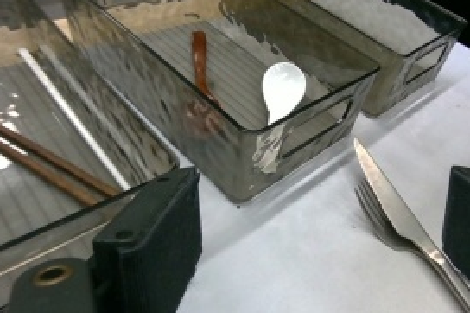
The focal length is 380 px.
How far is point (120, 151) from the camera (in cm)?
26.6
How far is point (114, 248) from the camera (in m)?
0.065
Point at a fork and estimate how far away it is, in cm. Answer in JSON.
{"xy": [401, 244], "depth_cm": 28.6}
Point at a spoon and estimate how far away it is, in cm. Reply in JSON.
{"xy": [284, 80], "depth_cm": 37.0}
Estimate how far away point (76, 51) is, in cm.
25.2
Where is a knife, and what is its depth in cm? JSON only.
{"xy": [401, 218], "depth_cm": 28.8}
